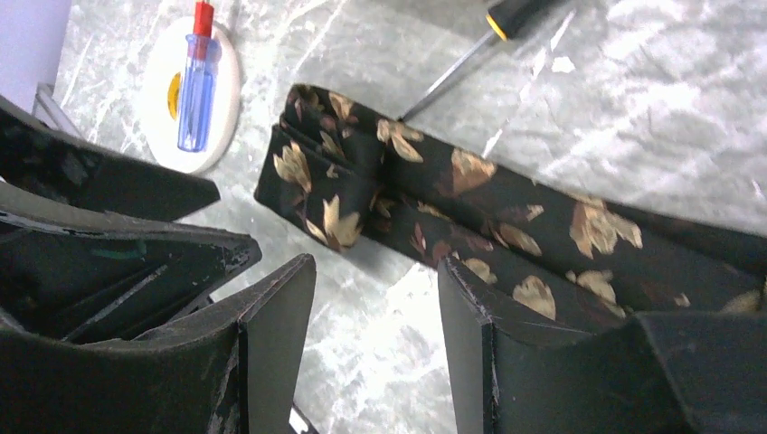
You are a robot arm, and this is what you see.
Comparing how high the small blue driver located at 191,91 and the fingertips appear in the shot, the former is higher.
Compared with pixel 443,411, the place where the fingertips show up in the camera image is higher.
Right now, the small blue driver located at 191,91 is 21.3 centimeters from the gripper tips.
